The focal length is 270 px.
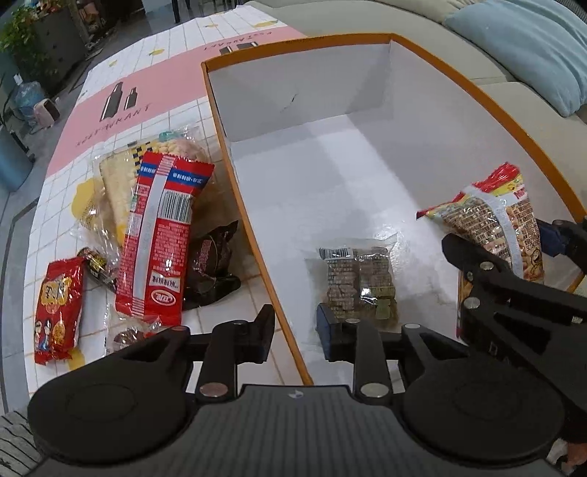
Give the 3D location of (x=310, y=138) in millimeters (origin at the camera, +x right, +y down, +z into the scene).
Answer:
(18, -123, 295)

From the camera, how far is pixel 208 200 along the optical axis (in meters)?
0.242

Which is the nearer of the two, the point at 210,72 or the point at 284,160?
the point at 210,72

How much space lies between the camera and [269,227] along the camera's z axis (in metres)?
0.245

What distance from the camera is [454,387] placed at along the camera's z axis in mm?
55

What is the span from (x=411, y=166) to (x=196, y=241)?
22.9 cm

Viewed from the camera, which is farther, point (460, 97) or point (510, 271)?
point (460, 97)

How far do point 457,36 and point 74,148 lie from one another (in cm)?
93.1

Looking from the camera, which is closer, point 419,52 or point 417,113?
point 419,52

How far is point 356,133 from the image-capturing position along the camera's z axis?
0.975 feet

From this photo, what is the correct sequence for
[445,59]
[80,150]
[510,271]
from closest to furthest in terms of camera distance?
[510,271]
[80,150]
[445,59]

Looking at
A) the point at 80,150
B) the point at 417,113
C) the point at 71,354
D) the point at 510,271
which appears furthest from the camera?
the point at 80,150

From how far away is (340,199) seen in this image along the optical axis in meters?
0.256

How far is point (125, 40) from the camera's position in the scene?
2112 millimetres

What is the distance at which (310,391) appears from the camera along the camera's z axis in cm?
6.2

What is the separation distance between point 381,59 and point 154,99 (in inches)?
14.78

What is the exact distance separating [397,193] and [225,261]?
0.176m

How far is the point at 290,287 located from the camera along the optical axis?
0.716 feet

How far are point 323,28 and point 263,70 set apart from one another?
1.516ft

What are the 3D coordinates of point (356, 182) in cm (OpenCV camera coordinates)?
(6.1, -6.4, 26.4)

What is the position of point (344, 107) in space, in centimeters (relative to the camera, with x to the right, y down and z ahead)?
(6.2, -17.2, 30.6)

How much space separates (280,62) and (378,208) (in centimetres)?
17.5

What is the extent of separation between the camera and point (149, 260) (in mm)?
191
